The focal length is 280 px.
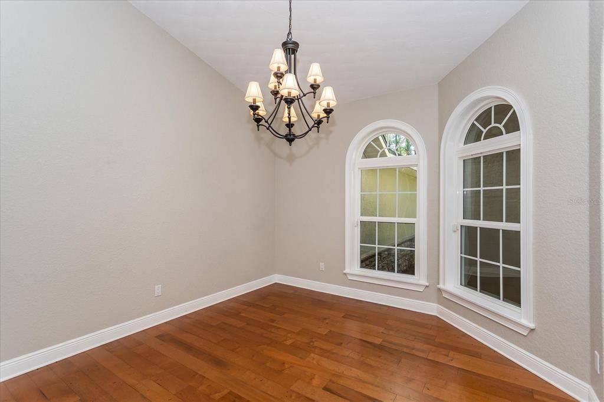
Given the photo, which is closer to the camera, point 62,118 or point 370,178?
point 62,118

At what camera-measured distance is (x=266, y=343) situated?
2.69 m

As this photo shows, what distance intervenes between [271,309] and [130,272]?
5.43ft

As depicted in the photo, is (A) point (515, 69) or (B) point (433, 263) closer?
(A) point (515, 69)

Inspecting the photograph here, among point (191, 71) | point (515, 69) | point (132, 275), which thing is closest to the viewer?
point (515, 69)

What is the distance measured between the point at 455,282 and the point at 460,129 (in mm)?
1694

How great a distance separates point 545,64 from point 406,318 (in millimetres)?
2714

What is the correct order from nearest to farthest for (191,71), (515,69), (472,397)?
1. (472,397)
2. (515,69)
3. (191,71)

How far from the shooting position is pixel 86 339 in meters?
2.57

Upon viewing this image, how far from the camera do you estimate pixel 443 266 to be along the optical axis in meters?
3.25

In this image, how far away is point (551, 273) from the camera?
2096mm

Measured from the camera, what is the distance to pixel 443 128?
3262 millimetres

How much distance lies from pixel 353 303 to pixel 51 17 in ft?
14.0

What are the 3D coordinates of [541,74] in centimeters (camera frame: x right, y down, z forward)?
(183, -97, 217)

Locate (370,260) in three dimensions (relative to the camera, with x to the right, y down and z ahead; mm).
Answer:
(968, 843, 3998)

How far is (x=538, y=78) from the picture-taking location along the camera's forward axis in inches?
86.4

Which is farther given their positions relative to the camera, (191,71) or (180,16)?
(191,71)

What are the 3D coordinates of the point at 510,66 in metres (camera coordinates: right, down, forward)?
(1.78, -1.15, 2.43)

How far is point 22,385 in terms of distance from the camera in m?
2.08

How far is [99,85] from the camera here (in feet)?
8.81

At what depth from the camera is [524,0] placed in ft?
7.31

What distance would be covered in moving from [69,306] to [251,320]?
66.6 inches

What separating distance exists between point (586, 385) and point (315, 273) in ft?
9.83
